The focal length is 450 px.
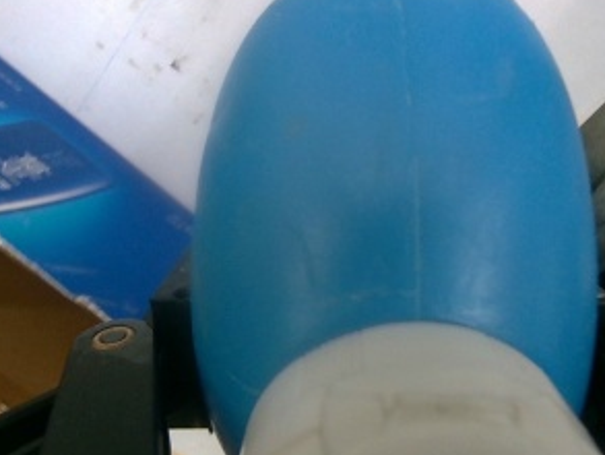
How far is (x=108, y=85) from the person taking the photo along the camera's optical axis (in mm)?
344

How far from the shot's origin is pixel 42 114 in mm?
320

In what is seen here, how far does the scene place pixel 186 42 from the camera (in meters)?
0.329

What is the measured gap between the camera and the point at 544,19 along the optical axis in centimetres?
30.6

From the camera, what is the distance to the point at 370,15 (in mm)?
70

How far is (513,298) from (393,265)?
1.8cm

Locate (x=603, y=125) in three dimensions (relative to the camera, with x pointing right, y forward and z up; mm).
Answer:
(292, 421, 99)

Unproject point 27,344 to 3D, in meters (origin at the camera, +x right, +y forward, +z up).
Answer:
(-0.173, 0.287, -0.073)

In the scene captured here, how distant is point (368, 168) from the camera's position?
0.210ft

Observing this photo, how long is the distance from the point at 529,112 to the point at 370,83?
25mm

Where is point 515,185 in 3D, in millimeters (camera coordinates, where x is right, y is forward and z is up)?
(31, 64, 6)

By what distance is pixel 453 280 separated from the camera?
61 mm

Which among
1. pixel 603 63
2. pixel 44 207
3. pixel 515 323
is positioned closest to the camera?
pixel 515 323

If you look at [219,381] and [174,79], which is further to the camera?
[174,79]

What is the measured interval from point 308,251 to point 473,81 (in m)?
0.036

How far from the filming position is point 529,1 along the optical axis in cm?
30.3

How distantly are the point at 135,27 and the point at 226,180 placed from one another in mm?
312

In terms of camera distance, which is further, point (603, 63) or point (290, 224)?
point (603, 63)

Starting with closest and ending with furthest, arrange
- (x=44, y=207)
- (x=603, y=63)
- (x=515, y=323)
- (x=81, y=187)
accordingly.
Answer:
(x=515, y=323) < (x=44, y=207) < (x=81, y=187) < (x=603, y=63)

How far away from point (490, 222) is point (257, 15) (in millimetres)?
304

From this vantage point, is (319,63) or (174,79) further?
(174,79)

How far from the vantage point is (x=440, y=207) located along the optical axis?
6.2 centimetres

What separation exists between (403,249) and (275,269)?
19 mm
